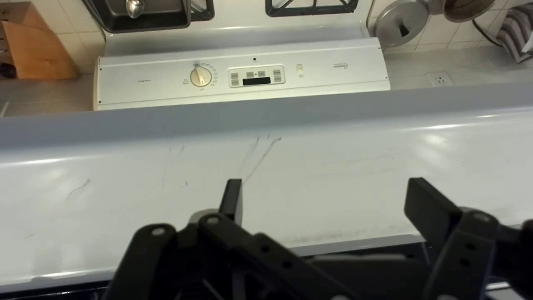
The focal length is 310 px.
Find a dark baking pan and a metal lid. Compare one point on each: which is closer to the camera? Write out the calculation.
Dark baking pan: at (145, 21), depth ~ 78.6 cm
Metal lid: at (399, 25), depth ~ 92.2 cm
Compare the depths: 78.6 < 92.2
Closer: dark baking pan
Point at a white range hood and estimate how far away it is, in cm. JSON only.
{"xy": [333, 162], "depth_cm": 26.3}
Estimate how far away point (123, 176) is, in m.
0.244
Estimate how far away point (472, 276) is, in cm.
7.9
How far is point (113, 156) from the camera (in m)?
0.230
